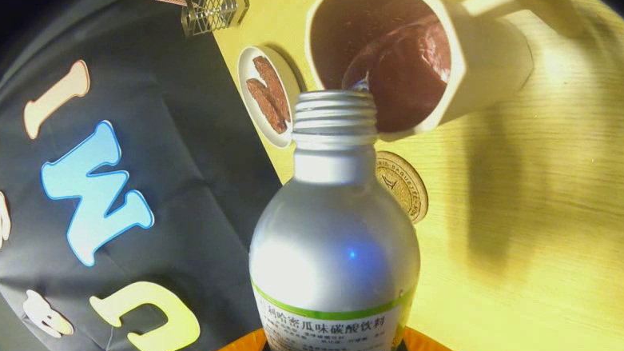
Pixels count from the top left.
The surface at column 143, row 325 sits twenty-one inches from the camera.
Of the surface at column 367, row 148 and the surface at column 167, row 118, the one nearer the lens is the surface at column 367, row 148.
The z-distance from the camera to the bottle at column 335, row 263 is three inches.
